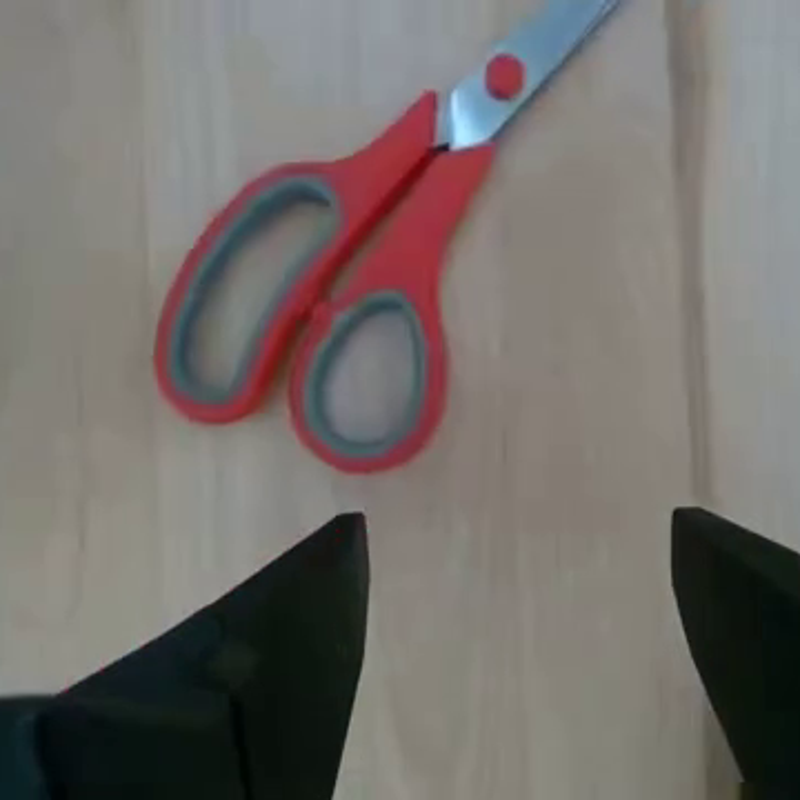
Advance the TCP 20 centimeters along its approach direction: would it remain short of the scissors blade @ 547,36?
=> no
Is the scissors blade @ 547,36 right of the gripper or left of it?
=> right
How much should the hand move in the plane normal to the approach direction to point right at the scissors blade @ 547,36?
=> right by 1.5 centimeters, up by 8.2 centimeters
